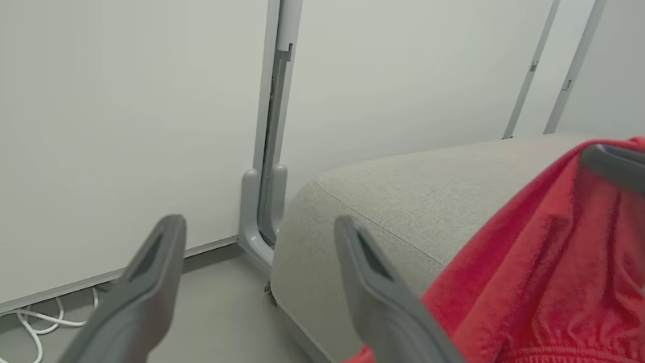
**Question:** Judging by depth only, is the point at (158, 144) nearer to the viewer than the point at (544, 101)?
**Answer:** Yes

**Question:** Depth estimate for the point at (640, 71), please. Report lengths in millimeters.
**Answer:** 1199 millimetres

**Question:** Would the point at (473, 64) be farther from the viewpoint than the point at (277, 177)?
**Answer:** Yes

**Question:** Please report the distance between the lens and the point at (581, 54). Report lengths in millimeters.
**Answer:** 1321 millimetres

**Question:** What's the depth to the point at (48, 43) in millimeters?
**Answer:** 495 millimetres

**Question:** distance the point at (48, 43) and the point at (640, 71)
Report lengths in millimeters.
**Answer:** 1455 millimetres

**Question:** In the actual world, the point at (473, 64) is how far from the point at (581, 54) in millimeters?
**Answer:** 405 millimetres

